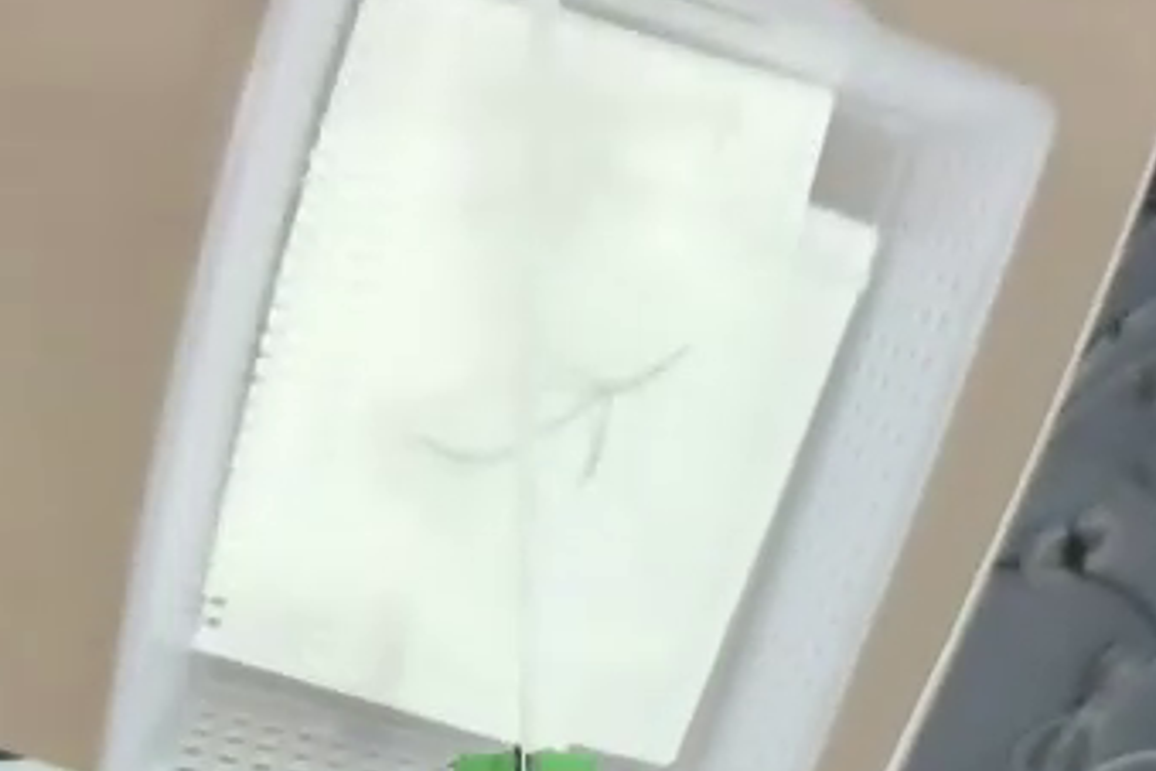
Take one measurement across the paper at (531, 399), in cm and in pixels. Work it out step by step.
True size ≈ 24.3 cm
Edge pixels: (431, 718), (646, 34)
Apparent size = √((646 - 431)² + (718 - 34)²) = 717 px
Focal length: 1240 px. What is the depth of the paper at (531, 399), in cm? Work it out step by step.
Depth = focal length × true size / apparent size = 1240 × 24.3 / 717 = 42.0 cm
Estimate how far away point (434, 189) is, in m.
0.376
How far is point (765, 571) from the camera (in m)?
0.428
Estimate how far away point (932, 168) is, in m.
0.377
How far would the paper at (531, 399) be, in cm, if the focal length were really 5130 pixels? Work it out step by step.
Depth = focal length × true size / apparent size = 5130 × 24.3 / 717 = 173.9 cm
